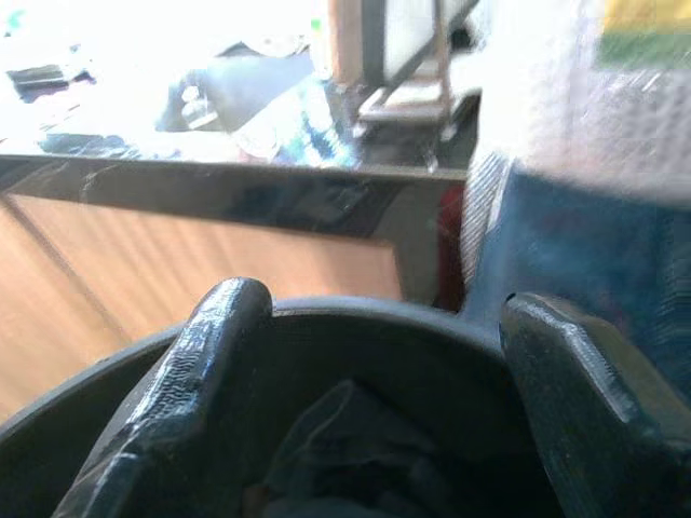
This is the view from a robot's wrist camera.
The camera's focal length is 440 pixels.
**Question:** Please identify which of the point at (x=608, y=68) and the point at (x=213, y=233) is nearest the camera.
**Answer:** The point at (x=608, y=68) is closer.

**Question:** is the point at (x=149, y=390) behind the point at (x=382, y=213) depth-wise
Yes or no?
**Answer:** No

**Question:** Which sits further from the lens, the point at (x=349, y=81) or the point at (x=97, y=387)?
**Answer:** I'd go with the point at (x=349, y=81).

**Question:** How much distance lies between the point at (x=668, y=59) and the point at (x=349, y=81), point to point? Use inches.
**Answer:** Estimated: 10.2 in.

